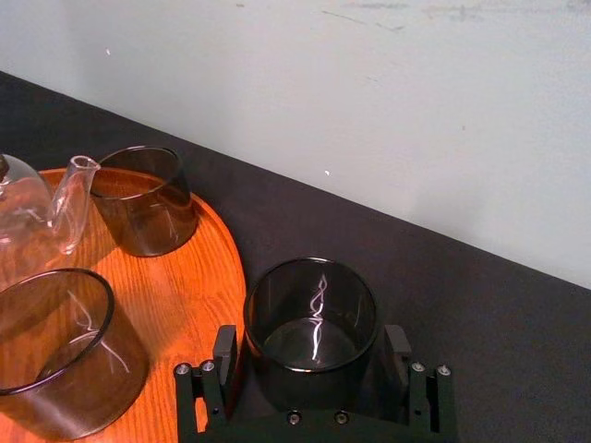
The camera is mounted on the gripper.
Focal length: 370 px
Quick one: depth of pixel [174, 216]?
27.0 centimeters.
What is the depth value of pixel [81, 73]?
48.5 centimeters.
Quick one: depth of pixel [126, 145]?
42.6 centimeters.
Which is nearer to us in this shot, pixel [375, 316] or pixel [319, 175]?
Pixel [375, 316].
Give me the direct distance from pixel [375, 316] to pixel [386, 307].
7.2 centimeters.
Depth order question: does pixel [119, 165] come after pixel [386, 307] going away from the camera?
Yes.
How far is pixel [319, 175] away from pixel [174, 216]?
14.5 centimeters.
